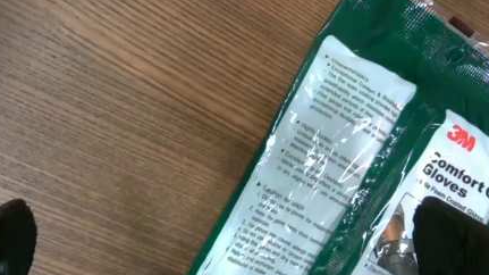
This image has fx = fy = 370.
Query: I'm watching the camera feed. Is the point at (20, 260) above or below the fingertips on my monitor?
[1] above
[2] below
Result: 2
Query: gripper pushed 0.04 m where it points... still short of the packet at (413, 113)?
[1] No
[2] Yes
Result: 2
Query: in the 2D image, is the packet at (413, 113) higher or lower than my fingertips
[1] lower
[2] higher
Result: 2
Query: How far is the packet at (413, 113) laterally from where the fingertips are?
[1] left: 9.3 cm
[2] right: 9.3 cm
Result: 2
